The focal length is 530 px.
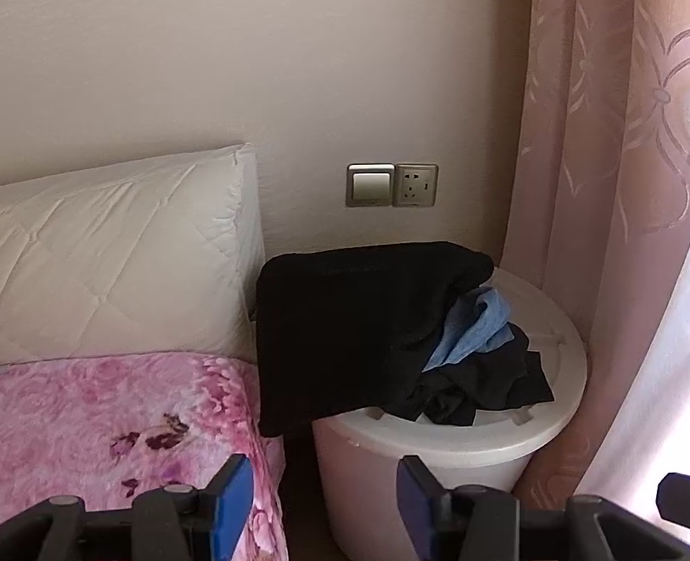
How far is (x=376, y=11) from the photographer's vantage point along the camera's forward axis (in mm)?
881

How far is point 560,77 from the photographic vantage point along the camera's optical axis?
0.796m

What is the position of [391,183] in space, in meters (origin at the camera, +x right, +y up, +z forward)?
(0.096, 0.203, 1.084)

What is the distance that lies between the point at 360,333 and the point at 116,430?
15.83 inches

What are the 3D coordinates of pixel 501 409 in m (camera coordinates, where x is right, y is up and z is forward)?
(0.243, -0.194, 0.766)

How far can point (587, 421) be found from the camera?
2.815 feet

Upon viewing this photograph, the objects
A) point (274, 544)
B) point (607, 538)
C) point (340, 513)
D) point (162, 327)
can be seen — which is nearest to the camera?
point (607, 538)

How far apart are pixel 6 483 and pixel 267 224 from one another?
0.710m

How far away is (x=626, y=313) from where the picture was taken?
0.741m

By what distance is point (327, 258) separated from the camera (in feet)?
2.887

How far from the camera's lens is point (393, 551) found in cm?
95.0

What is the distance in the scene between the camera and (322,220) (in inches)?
43.42

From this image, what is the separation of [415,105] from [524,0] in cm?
32.2

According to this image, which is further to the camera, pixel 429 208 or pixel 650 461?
pixel 429 208

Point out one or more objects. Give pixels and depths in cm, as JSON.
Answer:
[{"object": "round white plastic bucket lid", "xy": [554, 376], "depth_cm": 83.6}, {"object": "pink patterned curtain", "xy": [617, 172], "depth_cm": 74.8}, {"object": "crumpled light-blue cloth", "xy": [473, 327], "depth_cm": 70.8}]

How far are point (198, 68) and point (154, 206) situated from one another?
10.77 inches

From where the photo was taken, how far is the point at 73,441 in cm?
68.3

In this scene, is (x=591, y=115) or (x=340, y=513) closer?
(x=591, y=115)
